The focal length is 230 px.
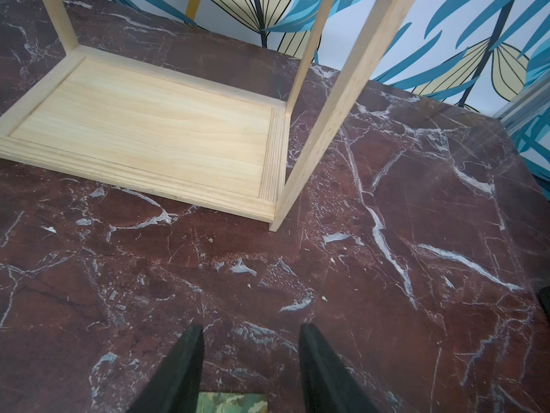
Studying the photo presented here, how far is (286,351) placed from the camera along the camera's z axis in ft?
0.667

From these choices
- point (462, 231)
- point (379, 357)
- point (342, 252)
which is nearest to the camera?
point (379, 357)

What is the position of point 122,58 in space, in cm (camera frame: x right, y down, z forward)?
(-20.9, -18.9, 29.3)

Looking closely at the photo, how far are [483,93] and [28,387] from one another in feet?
2.587

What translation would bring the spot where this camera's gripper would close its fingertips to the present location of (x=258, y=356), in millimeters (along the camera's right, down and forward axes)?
(-5, 68, 100)

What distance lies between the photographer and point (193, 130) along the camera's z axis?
0.877ft

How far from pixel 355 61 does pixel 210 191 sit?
0.163 m

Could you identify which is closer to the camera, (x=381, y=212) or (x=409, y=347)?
(x=409, y=347)

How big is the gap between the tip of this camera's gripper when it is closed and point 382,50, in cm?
13.0

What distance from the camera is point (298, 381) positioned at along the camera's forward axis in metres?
0.195

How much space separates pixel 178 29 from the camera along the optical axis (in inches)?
15.73

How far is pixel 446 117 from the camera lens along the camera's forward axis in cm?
47.4

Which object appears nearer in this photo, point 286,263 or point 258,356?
point 258,356

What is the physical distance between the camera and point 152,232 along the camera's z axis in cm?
21.8

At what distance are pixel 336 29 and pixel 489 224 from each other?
0.389 metres

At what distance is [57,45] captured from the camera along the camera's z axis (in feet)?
0.999

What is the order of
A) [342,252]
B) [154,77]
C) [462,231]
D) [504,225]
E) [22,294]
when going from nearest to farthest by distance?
[22,294]
[342,252]
[154,77]
[462,231]
[504,225]

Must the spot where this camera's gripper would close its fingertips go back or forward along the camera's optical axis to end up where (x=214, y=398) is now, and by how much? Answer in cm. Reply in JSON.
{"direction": "forward", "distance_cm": 7.6}

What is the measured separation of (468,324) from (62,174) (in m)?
0.450

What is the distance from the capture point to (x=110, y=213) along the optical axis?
0.704 ft

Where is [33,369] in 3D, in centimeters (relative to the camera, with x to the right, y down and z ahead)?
(-17.3, 10.9, 14.8)

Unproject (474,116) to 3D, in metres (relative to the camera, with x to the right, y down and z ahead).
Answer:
(0.392, -0.167, 0.504)

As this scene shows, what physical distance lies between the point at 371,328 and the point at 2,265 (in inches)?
13.03

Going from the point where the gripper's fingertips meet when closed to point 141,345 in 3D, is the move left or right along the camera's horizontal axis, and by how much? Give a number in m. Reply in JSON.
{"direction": "left", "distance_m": 0.096}

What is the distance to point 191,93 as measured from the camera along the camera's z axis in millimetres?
297

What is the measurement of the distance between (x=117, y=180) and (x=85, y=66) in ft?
0.595
